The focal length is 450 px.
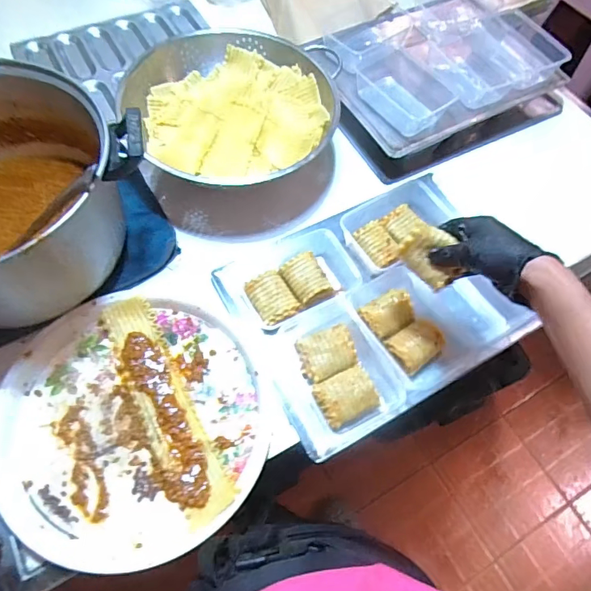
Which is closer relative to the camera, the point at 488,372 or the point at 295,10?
the point at 295,10

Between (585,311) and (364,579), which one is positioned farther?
(585,311)

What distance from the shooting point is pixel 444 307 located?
27.04 inches

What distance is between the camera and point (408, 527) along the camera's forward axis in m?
1.283

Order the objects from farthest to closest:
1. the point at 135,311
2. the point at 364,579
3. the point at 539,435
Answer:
the point at 539,435, the point at 135,311, the point at 364,579

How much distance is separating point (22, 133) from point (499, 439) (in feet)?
5.016

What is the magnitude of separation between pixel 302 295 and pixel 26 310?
376mm

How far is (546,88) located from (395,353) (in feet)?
2.194

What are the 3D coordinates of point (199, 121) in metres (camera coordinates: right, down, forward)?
(-0.165, -0.301, 0.773)

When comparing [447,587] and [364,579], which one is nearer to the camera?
[364,579]

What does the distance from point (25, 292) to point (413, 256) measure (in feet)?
1.624

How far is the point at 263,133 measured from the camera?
0.774 meters

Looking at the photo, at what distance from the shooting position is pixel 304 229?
2.477 ft

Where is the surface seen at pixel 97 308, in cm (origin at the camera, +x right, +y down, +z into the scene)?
(-28.5, 1.8, 64.6)

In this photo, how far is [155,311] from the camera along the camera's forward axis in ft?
2.180

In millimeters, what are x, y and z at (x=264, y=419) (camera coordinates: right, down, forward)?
(-43, 170, 612)

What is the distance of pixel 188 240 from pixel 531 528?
1360 millimetres

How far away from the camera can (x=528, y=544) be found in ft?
4.406

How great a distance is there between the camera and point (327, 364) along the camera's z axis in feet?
2.065

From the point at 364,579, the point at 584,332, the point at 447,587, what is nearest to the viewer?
the point at 364,579

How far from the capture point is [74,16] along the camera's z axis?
105.5 centimetres

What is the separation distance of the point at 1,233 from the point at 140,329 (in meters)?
0.252

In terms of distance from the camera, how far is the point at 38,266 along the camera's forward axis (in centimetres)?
54.9
